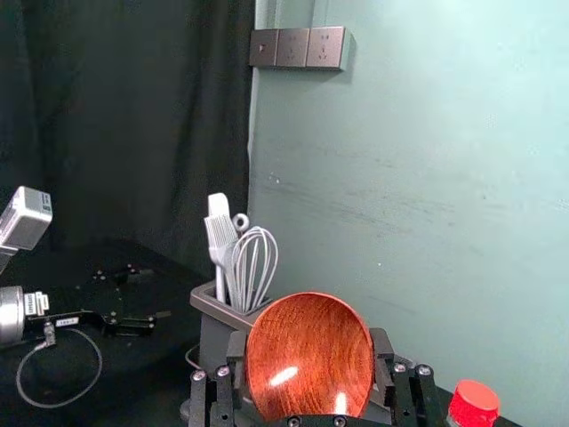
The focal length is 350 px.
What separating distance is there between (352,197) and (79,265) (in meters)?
0.62

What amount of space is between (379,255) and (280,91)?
1.583 feet

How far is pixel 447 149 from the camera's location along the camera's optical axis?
0.71 m

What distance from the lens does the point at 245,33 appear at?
0.87 meters

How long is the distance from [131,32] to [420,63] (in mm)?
608

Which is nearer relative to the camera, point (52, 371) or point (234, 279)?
point (234, 279)

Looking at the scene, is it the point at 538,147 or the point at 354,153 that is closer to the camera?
the point at 538,147

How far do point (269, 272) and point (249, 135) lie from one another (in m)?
0.39

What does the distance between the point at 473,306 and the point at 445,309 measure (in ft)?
0.18

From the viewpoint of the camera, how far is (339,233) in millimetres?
879

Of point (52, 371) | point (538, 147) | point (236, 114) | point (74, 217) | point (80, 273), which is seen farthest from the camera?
point (236, 114)

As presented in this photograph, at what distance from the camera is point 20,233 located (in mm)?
297

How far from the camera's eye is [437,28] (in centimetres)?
68.3

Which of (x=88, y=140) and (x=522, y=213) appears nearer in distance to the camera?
(x=522, y=213)

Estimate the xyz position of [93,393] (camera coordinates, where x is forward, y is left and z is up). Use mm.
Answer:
(419, 230, -217)

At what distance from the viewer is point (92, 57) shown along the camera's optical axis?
70.3cm

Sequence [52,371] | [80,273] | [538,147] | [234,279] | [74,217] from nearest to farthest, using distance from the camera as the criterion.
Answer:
1. [234,279]
2. [52,371]
3. [538,147]
4. [80,273]
5. [74,217]

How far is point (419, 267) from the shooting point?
0.79 meters

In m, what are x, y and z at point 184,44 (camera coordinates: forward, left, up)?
(0.807, 0.231, 0.395)

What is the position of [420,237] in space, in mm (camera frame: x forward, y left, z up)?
(772, -303, -53)

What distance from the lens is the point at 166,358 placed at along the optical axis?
19.47 inches

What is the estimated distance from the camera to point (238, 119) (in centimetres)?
92.9

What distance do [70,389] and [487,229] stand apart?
74.6 centimetres
